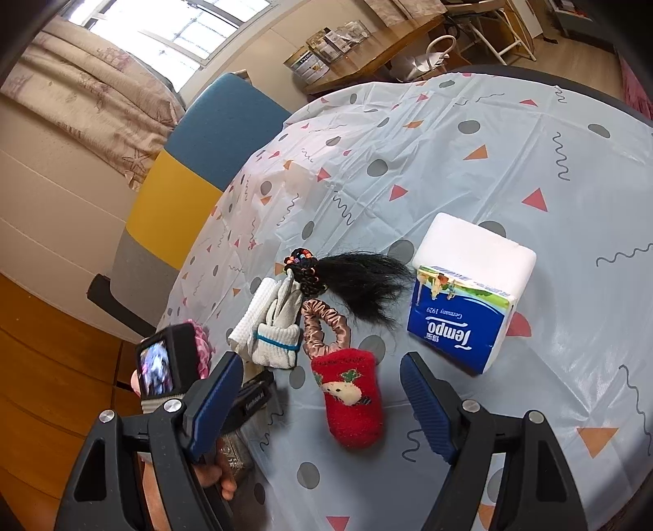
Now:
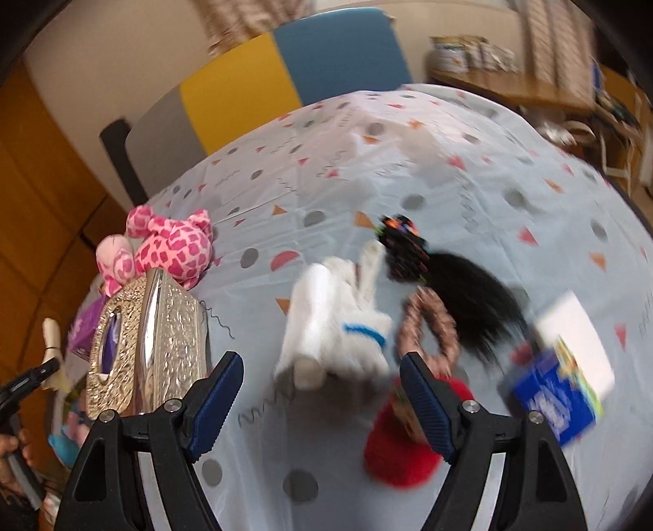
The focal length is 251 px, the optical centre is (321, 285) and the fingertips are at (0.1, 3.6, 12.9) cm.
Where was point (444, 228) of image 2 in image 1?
[333, 235]
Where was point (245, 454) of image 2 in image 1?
[271, 468]
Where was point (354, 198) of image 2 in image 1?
[271, 254]
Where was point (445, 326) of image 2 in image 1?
[332, 319]
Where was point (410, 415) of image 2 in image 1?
[335, 389]
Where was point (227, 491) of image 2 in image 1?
[270, 503]
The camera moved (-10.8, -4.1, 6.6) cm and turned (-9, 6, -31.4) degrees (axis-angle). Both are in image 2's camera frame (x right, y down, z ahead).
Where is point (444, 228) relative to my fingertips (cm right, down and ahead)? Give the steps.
Same point in image 1: (333, 235)
Lens distortion: too large to triangulate
Depth ≈ 24.7 cm
Right of the camera ≈ 13.5 cm
Down from the camera ≈ -6.3 cm
Offset = (right, down, depth) - fingertips = (13.5, -6.3, 24.7) - (0.1, 3.6, 12.9) = (13.4, -9.9, 11.8) cm
Would the fingertips close on that exact spot? no
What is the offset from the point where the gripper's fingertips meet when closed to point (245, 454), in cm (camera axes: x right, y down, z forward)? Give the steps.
Same point in image 1: (271, 468)
Lens distortion: significant, but it mostly cancels in the depth
With the camera's turn undone = (271, 468) rotated by (9, -6, 31.4) degrees = (174, 366)
Disparity in y = 366 - 454 = -88 px
Pixels from centre = 366 - 285 = 81 px
Depth = (focal length * move down - pixels from centre * move ahead) / disparity = (251 * (-4.1) - 81 * 6.6) / (-88) = (-1029.1 - 534.6) / (-88) = -1563.7 / (-88) = 17.8 cm
Right of the camera ≈ -6.6 cm
Down from the camera ≈ 14.9 cm
Offset = (right, down, depth) - fingertips = (-6.6, 14.9, 17.8) - (0.1, 3.6, 12.9) = (-6.7, 11.3, 4.9) cm
Would the fingertips close on that exact spot? no
